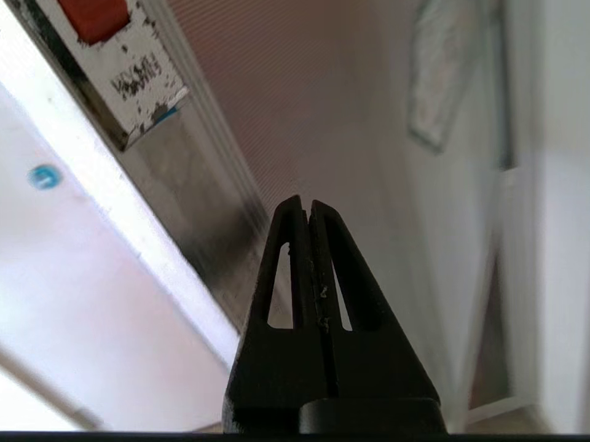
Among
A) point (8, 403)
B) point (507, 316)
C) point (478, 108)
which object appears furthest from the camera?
point (8, 403)

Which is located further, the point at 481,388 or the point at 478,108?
the point at 481,388

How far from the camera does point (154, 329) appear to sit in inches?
43.19

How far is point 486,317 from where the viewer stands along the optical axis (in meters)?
0.915

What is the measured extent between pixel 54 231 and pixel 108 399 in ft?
2.159

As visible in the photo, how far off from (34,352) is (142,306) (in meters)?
0.361

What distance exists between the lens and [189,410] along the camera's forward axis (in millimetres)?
1325

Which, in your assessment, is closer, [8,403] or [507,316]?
[507,316]

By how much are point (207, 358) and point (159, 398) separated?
24.8 centimetres

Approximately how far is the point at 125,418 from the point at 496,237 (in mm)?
1259

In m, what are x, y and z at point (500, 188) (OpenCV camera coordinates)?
(0.357, -0.056, 0.717)

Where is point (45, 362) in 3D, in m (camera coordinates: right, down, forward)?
(-0.723, 0.410, 1.114)

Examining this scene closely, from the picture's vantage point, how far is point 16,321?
1015 millimetres

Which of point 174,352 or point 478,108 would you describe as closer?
point 478,108

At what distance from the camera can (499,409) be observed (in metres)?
1.124

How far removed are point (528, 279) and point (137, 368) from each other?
1058 mm

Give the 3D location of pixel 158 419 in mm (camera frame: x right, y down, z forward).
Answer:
(-462, 675, 1330)

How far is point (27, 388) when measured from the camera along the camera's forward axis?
1127 millimetres

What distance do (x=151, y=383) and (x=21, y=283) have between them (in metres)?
0.505

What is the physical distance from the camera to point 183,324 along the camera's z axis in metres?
1.106

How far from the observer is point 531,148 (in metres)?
0.660

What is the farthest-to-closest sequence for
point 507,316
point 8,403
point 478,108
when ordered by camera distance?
point 8,403 → point 507,316 → point 478,108

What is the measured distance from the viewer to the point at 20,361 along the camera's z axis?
43.37 inches
